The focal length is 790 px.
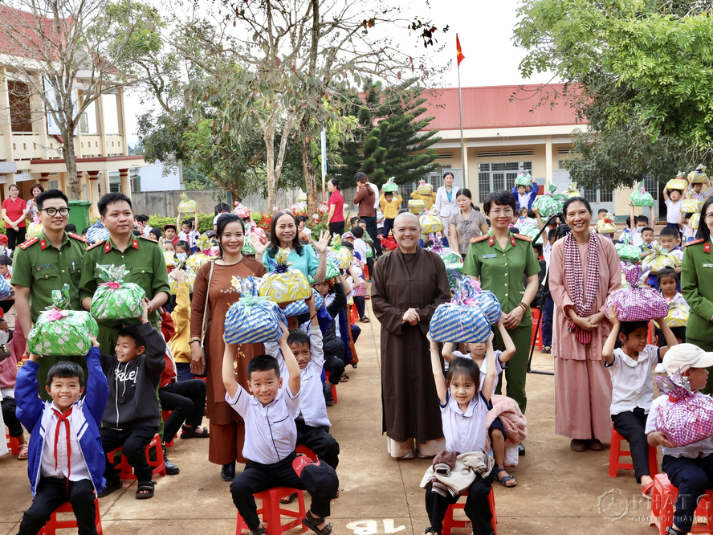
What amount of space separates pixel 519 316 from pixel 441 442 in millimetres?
978

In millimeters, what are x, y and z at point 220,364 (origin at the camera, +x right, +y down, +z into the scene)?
(-839, 597, 4864)

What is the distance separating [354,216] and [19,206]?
6.18 m

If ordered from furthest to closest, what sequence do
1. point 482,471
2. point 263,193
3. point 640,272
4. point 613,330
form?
point 263,193, point 640,272, point 613,330, point 482,471

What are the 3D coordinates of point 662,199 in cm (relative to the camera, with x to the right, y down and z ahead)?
(1096, -244, 2801)

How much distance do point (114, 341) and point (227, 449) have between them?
961 millimetres

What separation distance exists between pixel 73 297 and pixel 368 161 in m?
26.2

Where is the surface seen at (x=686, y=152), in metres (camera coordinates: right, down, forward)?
(6.89, -2.40, 16.27)

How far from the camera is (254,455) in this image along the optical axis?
156 inches

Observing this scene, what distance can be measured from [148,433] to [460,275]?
2417 mm

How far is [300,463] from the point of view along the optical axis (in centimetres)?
396

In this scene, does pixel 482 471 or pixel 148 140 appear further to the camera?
pixel 148 140

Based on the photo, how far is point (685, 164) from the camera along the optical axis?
1707cm

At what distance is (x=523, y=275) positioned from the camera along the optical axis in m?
5.41

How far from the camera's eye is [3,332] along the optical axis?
5.03 m

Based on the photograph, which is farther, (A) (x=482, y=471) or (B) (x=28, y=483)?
(B) (x=28, y=483)

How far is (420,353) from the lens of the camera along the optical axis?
5134 millimetres

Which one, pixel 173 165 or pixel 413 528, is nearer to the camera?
pixel 413 528

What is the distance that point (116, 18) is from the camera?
20.2 metres

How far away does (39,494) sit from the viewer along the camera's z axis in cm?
387

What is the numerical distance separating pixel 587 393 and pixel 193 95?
10.2 metres

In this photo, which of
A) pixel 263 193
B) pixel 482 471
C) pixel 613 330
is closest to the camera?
pixel 482 471

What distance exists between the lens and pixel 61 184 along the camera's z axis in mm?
28340
